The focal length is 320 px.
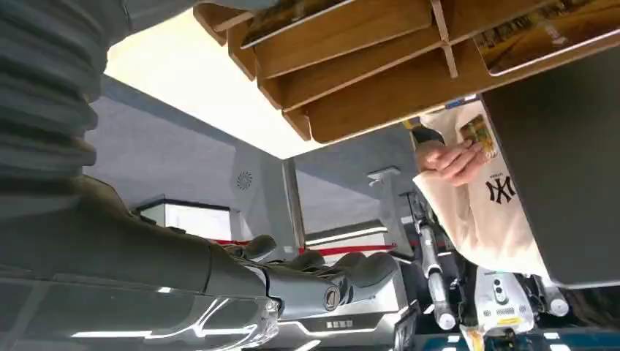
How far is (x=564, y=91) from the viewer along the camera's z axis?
18.9cm

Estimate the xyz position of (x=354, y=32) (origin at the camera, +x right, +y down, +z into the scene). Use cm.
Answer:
(2.5, -8.1, 17.5)

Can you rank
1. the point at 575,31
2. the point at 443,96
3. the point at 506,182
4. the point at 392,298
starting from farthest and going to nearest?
the point at 392,298 > the point at 506,182 > the point at 443,96 > the point at 575,31

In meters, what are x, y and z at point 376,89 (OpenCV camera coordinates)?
(0.043, -0.057, 0.204)

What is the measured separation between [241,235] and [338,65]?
4024mm

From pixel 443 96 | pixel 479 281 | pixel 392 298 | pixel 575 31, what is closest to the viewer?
pixel 575 31

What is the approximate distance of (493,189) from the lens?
76.4cm

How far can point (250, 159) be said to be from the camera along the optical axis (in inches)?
59.61

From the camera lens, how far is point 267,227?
139.3 cm

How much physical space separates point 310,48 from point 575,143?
0.159m

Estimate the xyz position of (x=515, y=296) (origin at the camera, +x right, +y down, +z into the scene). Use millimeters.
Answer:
(1087, 627, 1658)

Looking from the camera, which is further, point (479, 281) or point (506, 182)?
point (479, 281)

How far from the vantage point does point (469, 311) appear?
5.769 feet

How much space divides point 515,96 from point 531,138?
0.104 feet

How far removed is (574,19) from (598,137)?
76 mm

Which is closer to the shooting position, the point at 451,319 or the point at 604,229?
the point at 604,229

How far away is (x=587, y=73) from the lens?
18.8 cm

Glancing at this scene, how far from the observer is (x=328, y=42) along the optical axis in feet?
0.586

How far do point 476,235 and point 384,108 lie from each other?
0.706 meters

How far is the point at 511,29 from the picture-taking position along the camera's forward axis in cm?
14.9

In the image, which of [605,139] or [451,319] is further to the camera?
[451,319]

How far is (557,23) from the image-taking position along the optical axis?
136 millimetres

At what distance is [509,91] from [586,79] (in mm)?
40
